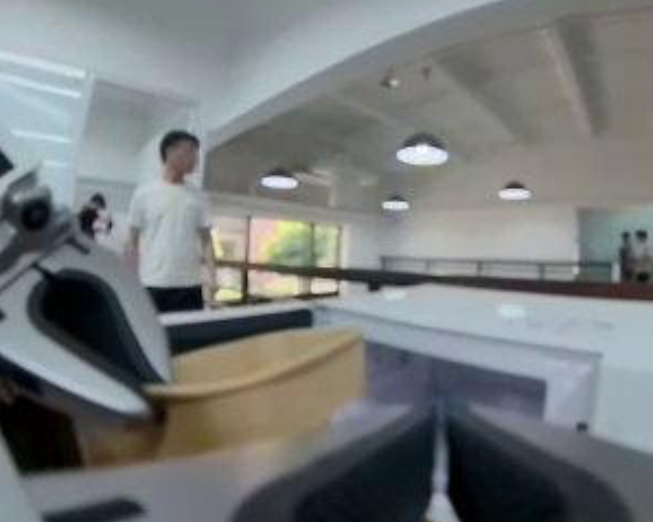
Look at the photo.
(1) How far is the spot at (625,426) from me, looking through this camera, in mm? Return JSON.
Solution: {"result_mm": 142}
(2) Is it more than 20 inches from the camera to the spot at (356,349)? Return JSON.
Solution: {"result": false}
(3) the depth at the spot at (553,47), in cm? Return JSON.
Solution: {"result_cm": 265.5}
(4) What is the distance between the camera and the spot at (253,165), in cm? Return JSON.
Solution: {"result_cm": 599.0}
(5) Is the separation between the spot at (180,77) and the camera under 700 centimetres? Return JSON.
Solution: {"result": true}
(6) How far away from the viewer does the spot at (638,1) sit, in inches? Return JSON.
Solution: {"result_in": 25.7}
